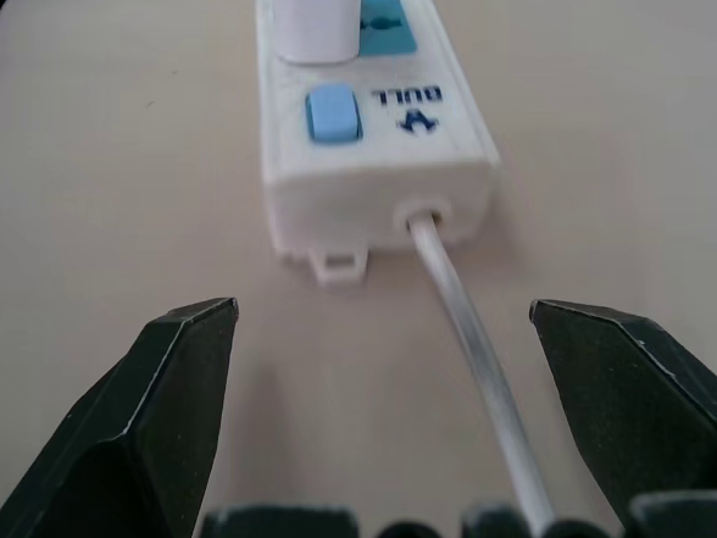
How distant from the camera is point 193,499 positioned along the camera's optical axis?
0.237 ft

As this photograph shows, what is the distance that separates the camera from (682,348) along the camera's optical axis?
7.2cm

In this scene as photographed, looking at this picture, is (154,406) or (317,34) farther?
(317,34)

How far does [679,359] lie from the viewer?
69 mm

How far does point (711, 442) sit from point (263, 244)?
11.1 cm

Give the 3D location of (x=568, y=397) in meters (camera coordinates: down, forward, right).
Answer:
(0.024, 0.090, 0.039)

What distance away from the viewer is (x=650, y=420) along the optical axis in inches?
2.68

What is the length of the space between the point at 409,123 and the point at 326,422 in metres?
0.078

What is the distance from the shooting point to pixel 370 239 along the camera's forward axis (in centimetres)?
13.0

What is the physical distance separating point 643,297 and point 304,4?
0.125 m

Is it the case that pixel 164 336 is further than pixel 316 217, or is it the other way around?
pixel 316 217

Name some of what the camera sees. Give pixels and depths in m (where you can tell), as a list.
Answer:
- thin white cord [476,347]
- blue switch [332,111]: 0.121 m

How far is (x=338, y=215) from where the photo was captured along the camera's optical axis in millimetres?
123

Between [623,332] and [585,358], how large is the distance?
0.44 inches

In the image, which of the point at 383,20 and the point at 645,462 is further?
the point at 383,20

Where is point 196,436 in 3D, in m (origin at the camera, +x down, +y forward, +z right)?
(0.026, 0.075, -0.025)

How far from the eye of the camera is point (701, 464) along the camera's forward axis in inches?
2.41

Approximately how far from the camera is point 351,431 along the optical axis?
11.3 cm
